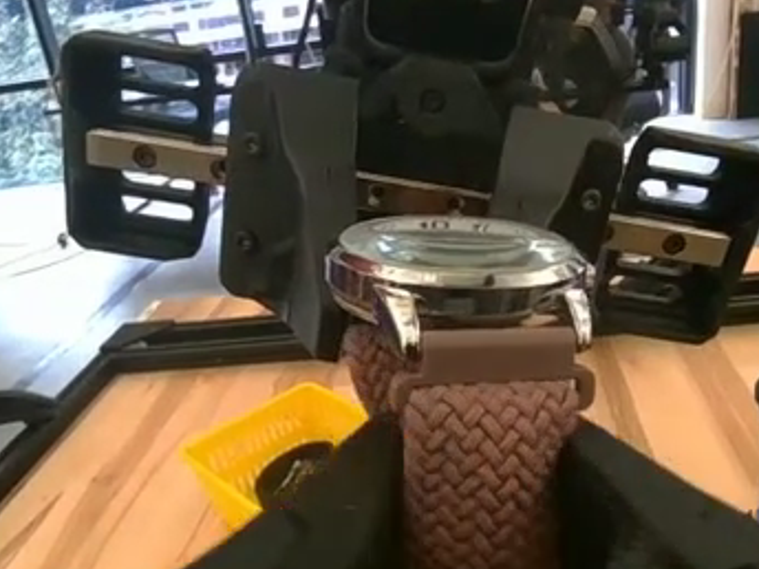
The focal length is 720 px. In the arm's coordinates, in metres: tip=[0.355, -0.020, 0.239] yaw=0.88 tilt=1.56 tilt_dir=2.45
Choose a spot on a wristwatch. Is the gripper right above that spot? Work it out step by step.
Wristwatch: pixel (460, 287)
Going straight down, the gripper lands at: (474, 437)
Gap right in the image ≈ 0.000 m
Gap up in the image ≈ -0.005 m (measured parallel to the ground, though from here the point appears above the landing spot)
Image right, in the arm's axes = (cos(yaw), sin(yaw)) = (cos(0.88), sin(0.88)) = (0.637, 0.771)
Image up, in the arm's axes = (-sin(yaw), cos(yaw)) = (-0.771, 0.637)
Move = gap right × image right + gap up × image up = 0.000 × (0.637, 0.771) + (-0.005) × (-0.771, 0.637) = (0.004, -0.003) m
Goal = tip + move = (0.355, -0.020) + (0.004, -0.003) = (0.359, -0.023) m
Distance to move = √(0.004² + (-0.003)²) = 0.005 m
Lined up (within 0.02 m)? 0.005 < 0.02, so yes
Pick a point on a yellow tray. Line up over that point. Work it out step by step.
Yellow tray: pixel (307, 415)
Going straight down, the gripper lands at: (474, 437)
Gap right in the image ≈ -0.113 m
Gap up in the image ≈ 0.378 m
Image right, in the arm's axes = (cos(yaw), sin(yaw)) = (cos(0.88), sin(0.88)) = (0.637, 0.771)
Image up, in the arm's axes = (-sin(yaw), cos(yaw)) = (-0.771, 0.637)
Move = gap right × image right + gap up × image up = -0.113 × (0.637, 0.771) + 0.378 × (-0.771, 0.637) = (-0.363, 0.154) m
Goal = tip + move = (0.355, -0.020) + (-0.363, 0.154) = (-0.008, 0.134) m
Distance to move = √((-0.363)² + 0.154²) = 0.394 m
Lined up before the move (within 0.02 m)? 0.394 ≥ 0.02, so no
